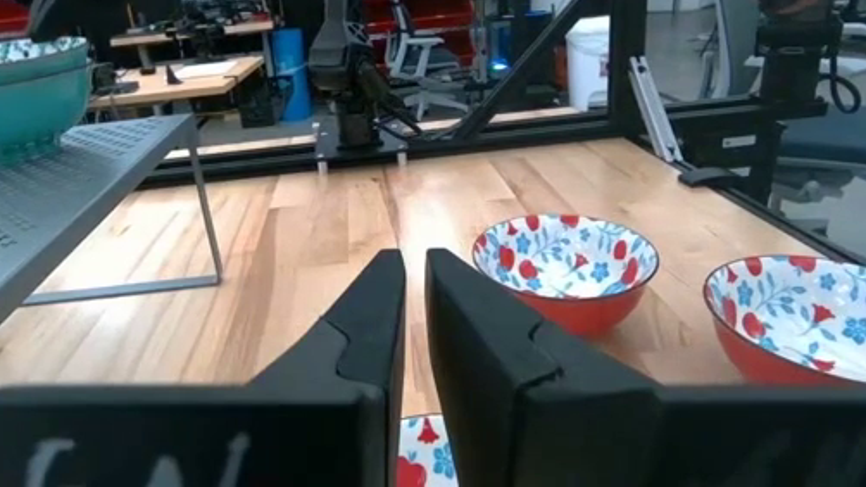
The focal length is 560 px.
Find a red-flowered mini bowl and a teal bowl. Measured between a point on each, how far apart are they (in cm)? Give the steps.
Red-flowered mini bowl: at (575, 263), depth: about 42.4 cm
Teal bowl: at (7, 121), depth: about 34.0 cm
Gap in the image plane: about 39.2 cm
Depth gap = 42.4 - 34.0 = 8.4 cm
Distance = sqrt(gap in the image plane^2 + depth gap^2) = sqrt(39.2^2 + 8.4^2) = 40.1 cm
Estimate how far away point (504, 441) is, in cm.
6.5
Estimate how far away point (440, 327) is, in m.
0.09
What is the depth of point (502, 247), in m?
0.42
